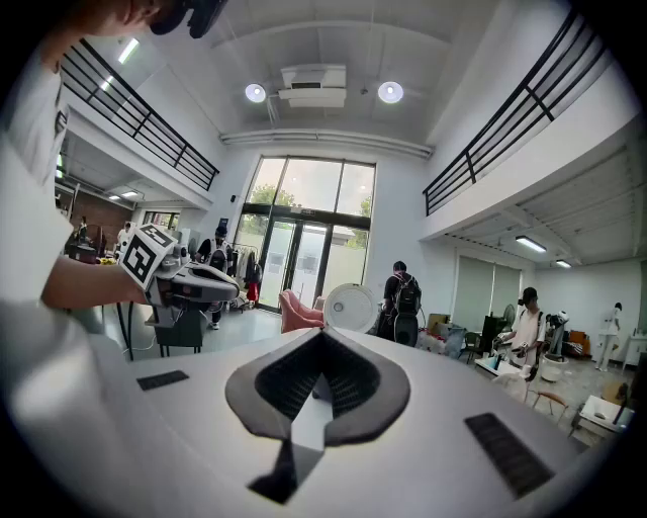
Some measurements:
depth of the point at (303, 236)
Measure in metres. 3.85 metres
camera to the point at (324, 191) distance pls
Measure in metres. 3.97 metres
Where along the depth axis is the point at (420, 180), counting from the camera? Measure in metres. 3.47 metres
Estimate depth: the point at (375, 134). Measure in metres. 3.35 metres
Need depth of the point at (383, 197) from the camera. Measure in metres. 3.54 metres
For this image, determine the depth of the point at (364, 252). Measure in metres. 3.66 metres
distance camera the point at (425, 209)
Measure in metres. 3.35 metres
